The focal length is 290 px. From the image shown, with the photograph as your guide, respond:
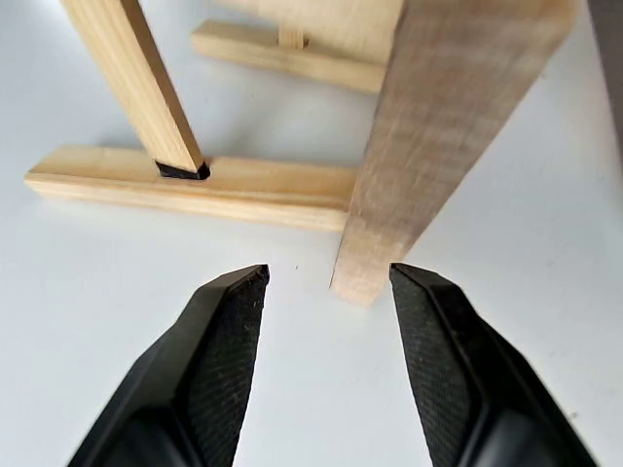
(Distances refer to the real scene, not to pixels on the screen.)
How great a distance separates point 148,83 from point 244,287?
5.21 inches

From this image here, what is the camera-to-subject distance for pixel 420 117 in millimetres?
70

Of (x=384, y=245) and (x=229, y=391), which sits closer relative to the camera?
(x=229, y=391)

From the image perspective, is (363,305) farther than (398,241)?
Yes

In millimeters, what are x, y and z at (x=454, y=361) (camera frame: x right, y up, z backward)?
(27, -22, -59)

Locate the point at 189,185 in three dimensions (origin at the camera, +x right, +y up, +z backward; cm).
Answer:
(-8.7, 4.5, -19.7)

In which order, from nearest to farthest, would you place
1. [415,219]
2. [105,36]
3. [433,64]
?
1. [433,64]
2. [415,219]
3. [105,36]

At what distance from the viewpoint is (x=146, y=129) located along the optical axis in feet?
0.563

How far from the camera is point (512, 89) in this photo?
0.200 feet

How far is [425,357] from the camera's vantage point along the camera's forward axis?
71 mm

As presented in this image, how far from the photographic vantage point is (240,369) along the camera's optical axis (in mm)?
76

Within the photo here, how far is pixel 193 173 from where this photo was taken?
194 millimetres

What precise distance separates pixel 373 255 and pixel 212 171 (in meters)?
0.140

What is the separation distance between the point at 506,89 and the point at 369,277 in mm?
88

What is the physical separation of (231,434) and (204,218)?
0.532 feet

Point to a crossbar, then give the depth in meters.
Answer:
(137, 79), 0.147 meters

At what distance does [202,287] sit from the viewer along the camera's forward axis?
0.247 feet

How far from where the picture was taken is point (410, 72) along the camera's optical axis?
0.064m
